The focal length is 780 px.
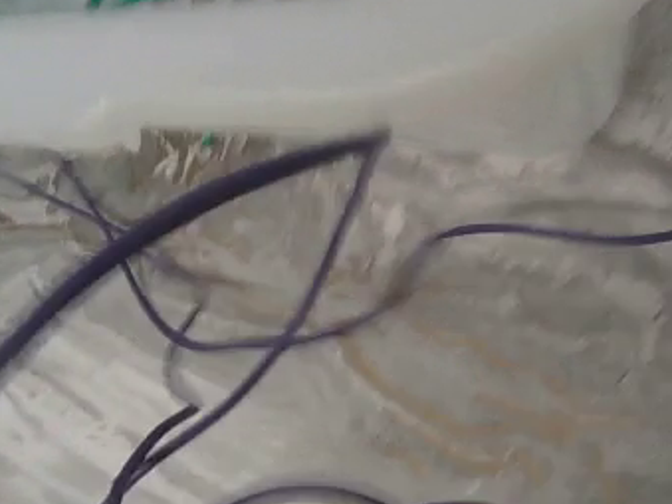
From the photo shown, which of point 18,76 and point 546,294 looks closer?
point 18,76

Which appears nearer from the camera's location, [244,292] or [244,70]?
[244,70]

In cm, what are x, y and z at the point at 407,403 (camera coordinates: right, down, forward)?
(1.6, 3.4, 17.1)

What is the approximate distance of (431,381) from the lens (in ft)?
0.557

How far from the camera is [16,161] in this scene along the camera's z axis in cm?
26.6

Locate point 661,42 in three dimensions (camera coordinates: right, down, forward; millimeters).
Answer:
(72, -47, 165)

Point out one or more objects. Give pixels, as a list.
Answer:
- dark strands (187, 221)

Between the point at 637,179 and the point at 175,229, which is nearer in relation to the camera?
the point at 637,179

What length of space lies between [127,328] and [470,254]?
0.329ft

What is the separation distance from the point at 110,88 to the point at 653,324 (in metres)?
0.112

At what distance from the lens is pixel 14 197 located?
261 mm

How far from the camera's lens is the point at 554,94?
0.165 meters

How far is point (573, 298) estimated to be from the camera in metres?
0.159

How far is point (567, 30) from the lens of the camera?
0.203 feet

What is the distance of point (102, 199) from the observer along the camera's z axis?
24.0 cm

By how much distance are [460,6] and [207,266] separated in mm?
154

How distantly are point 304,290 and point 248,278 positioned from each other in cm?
1.8

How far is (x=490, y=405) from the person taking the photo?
0.161 metres
